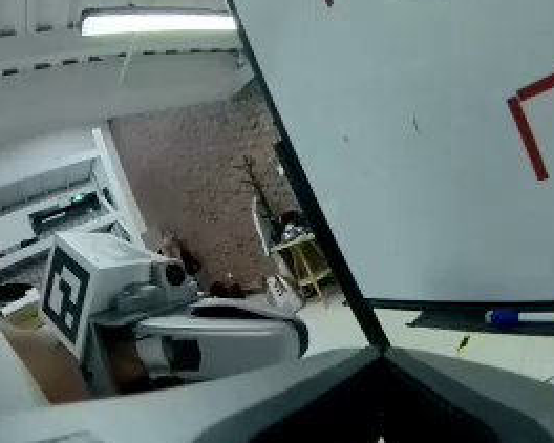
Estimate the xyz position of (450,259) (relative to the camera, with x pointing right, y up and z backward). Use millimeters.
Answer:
(202, -50, -339)

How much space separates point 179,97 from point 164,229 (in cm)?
314.4

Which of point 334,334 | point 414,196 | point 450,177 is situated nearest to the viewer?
point 450,177

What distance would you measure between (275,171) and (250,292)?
1938mm

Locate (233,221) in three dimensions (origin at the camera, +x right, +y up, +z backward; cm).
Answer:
(-54.2, -0.2, -414.7)

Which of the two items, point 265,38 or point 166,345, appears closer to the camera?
point 166,345

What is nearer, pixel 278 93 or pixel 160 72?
pixel 278 93

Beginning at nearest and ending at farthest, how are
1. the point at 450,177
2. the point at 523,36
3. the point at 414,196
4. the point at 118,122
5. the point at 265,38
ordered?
1. the point at 523,36
2. the point at 450,177
3. the point at 414,196
4. the point at 265,38
5. the point at 118,122

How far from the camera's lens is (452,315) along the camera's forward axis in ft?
1.173

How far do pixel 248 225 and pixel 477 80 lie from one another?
3.782 m

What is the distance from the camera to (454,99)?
9.94 inches

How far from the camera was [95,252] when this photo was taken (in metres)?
0.230

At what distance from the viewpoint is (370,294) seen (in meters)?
0.515

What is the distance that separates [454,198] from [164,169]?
5.171 metres

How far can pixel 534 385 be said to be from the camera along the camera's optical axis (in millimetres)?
59

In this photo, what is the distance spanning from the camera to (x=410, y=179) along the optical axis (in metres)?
0.342

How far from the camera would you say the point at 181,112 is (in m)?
4.220

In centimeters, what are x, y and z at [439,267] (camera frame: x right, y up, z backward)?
(19.9, -6.3, -35.9)

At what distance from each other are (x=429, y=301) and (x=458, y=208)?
6.32 inches

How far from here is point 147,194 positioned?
18.930 ft

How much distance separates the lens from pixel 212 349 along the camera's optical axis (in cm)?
18.4

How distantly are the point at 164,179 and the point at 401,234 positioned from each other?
519.0 cm
